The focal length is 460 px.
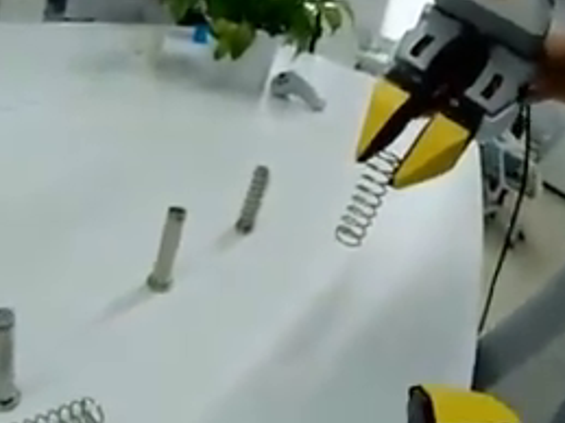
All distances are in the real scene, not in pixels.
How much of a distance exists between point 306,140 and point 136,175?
13.46 inches

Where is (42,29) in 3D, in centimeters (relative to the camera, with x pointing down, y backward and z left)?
(-47.5, -100.7, 60.1)

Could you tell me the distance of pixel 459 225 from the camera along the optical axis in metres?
0.59

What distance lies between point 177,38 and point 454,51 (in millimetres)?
1199

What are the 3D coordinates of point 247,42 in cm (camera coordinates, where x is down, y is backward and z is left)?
(-31.1, -81.6, 5.5)

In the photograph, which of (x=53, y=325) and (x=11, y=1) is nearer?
(x=53, y=325)

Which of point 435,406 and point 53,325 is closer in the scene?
point 435,406

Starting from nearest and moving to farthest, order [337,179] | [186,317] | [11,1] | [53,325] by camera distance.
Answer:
1. [53,325]
2. [186,317]
3. [337,179]
4. [11,1]

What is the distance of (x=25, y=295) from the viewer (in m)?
0.24

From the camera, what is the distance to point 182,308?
28.4 centimetres

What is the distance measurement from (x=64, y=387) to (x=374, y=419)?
17.3cm

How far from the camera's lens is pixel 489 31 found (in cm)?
25.4

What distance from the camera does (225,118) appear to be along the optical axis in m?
0.68

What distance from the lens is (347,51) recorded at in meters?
4.54

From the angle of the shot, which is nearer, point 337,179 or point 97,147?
point 97,147

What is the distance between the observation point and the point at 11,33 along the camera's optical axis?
87.4 cm

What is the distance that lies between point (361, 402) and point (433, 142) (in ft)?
0.50

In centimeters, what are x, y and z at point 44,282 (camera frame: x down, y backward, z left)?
(4.6, -25.6, 14.4)

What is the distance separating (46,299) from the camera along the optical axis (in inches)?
9.59

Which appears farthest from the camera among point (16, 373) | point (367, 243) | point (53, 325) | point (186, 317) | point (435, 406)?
point (367, 243)

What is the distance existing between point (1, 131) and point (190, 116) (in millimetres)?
285

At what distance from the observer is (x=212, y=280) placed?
12.66 inches

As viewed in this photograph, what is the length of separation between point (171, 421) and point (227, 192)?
0.28 m
